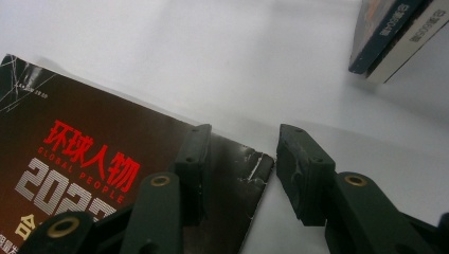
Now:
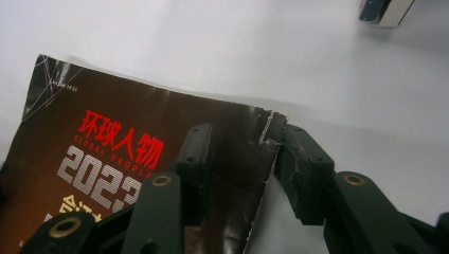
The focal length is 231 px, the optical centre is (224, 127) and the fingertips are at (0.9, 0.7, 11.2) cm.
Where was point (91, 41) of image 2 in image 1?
[69, 46]
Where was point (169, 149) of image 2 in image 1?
[145, 172]
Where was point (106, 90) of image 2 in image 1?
[80, 103]
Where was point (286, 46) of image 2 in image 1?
[275, 84]
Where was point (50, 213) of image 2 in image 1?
[3, 234]
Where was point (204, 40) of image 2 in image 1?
[193, 64]
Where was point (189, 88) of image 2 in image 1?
[172, 112]
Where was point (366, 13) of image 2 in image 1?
[356, 67]
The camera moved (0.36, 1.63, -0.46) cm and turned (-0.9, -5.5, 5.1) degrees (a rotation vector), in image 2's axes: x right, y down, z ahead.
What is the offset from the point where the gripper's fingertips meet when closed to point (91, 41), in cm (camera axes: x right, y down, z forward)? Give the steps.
In image 1: (69, 46)
Lens distortion: small
Without the rotation = (69, 46) rotated by (0.9, 5.5, -5.1) degrees = (92, 59)
Shift in y = 59 - 41 = 18 px
Pixels from centre = 59 - 127 = -68 px
Depth = (focal length * move down - pixels from centre * move ahead) / shift = (231 * 1.63 - (-68) * (-0.46)) / 18 = (376.53 - 31.28) / 18 = 345.25 / 18 = 19.2 cm
Right of the camera ~ -11.2 cm
Down from the camera ~ -7.2 cm
From the fingertips = (right, down, depth) - fingertips = (-11.2, -7.2, 19.2) - (0.9, 0.7, 11.2) = (-12.1, -7.9, 8.0) cm
Between the fingers? no
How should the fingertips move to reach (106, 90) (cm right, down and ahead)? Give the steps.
In image 1: (80, 103)
Lens distortion: small
Without the rotation = (80, 103) rotated by (0.9, 5.5, -5.1) degrees = (107, 112)
Shift in y = 112 - 90 = 22 px
Pixels from centre = 112 - 127 = -15 px
Depth = (focal length * move down - pixels from centre * move ahead) / shift = (231 * 1.63 - (-15) * (-0.46)) / 22 = (376.53 - 6.9) / 22 = 369.63 / 22 = 16.8 cm
Right of the camera = (x - centre x) * depth / focal length = (106 - 224) * 16.8 / 231 = -8.6 cm
Down from the camera = (y - centre y) * depth / focal length = (90 - 127) * 16.8 / 231 = -2.7 cm
From the fingertips = (right, down, depth) - fingertips = (-8.6, -2.7, 16.8) - (0.9, 0.7, 11.2) = (-9.5, -3.4, 5.6) cm
Between the fingers? no
